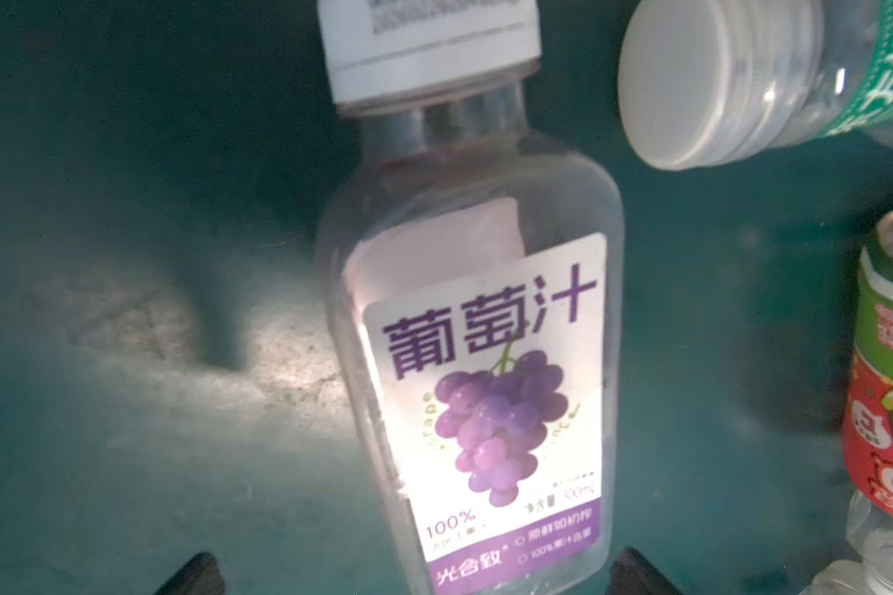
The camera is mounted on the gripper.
distance gripper fingertips→the white cap at (x=428, y=20)?
3.7 in.
To center the purple grape label at (x=485, y=346) on the gripper's axis, what sideways and vertical motion is required?
The offset is 0.6 in to the right and 1.5 in up.
Please estimate how far the purple grape label at (x=485, y=346) lies ahead of the gripper tips along its pointing axis.
0.7 in.
